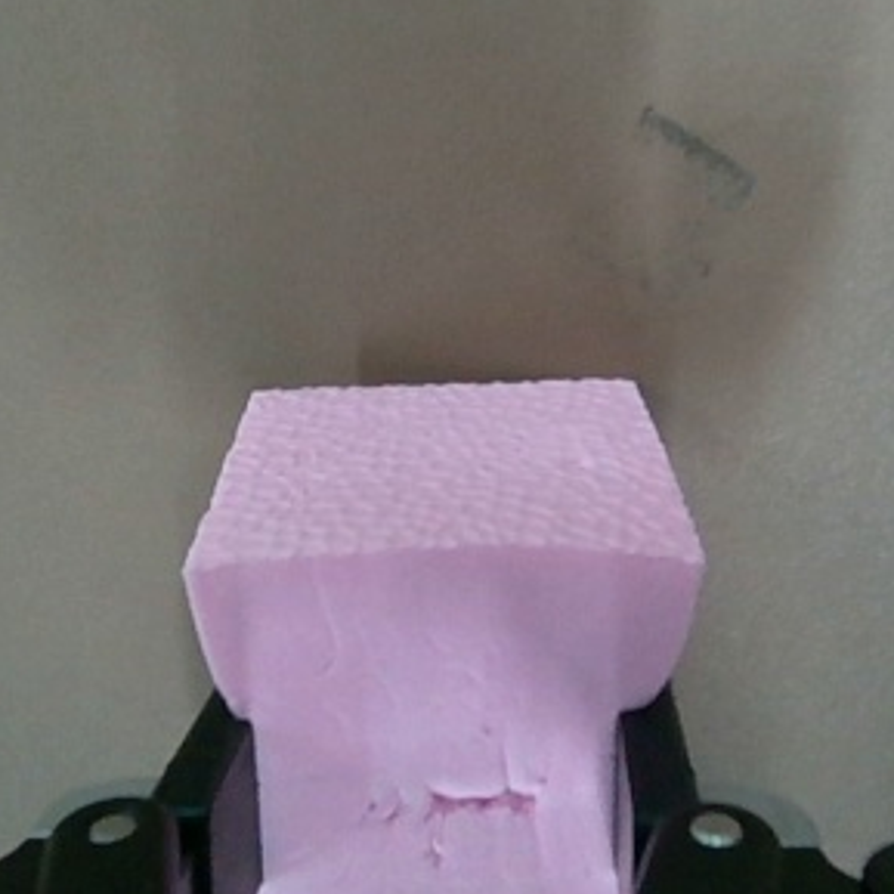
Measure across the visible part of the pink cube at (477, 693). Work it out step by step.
True size ~ 5.2 cm
Edge pixels: (226, 703), (665, 686)
Size in pixels = sqrt((665 - 226)**2 + (703 - 686)**2) = 439 px
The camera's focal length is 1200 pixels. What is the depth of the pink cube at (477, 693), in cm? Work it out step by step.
Depth = focal length * true size / size in pixels = 1200 * 5.2 / 439 = 14.2 cm
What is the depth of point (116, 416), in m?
0.204
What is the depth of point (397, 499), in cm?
14.9
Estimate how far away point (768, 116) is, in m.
0.176
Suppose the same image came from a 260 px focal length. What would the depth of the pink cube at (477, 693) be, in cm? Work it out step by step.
Depth = focal length * true size / size in pixels = 260 * 5.2 / 439 = 3.1 cm
